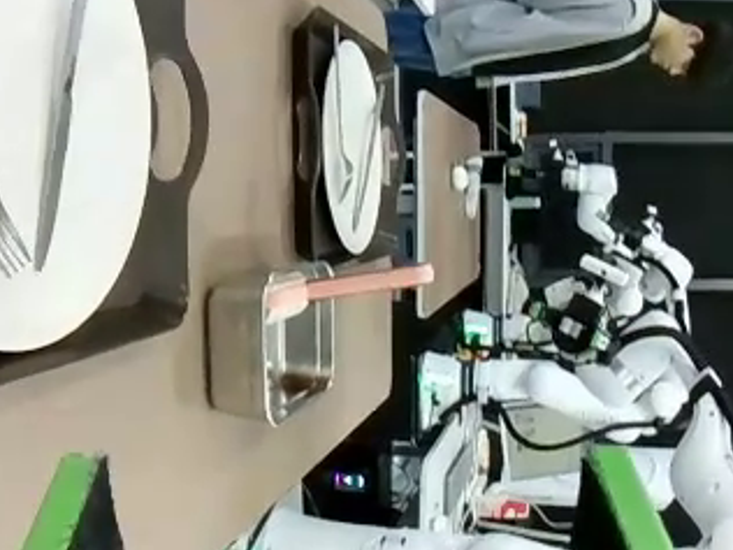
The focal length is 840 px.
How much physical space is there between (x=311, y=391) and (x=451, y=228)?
173.7 cm

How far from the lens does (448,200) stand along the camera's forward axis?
2.425 metres

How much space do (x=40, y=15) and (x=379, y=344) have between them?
0.875m

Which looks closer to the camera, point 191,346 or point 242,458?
point 191,346

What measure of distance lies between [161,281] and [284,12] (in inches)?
15.38

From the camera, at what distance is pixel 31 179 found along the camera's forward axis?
0.426 metres

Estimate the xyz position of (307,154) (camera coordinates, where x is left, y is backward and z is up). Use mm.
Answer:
(63, -899, 130)

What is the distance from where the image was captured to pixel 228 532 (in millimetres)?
711

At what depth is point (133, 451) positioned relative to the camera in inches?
22.05

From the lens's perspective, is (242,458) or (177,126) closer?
(177,126)

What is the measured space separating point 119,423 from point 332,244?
0.486 m

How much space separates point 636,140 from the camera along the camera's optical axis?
4.622m

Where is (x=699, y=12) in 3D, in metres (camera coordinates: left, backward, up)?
(-1.918, -4.416, 1.479)

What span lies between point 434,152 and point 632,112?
108.38 inches

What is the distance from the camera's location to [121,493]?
544 mm

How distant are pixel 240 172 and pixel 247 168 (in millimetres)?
17

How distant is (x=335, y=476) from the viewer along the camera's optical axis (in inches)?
93.68

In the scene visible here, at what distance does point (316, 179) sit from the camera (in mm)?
907

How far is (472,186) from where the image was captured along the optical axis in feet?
9.347

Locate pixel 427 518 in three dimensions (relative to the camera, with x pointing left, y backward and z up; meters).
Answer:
(-0.173, -2.281, -0.678)
